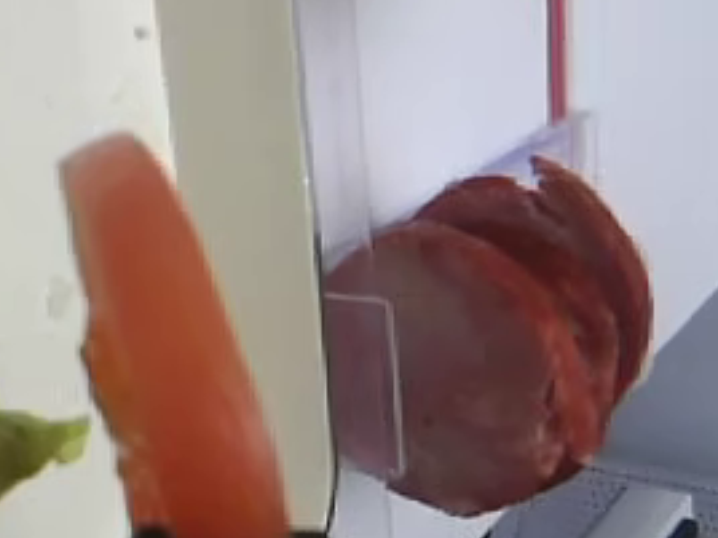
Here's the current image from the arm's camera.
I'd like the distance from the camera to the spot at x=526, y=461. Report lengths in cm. 26.9 cm
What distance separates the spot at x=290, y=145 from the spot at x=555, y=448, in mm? 83 mm
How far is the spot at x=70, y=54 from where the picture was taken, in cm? 21.7 cm
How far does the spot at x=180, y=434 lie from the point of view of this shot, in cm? 10.4 cm
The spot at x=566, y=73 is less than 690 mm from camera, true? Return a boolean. True
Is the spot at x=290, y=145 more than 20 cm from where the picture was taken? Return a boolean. True
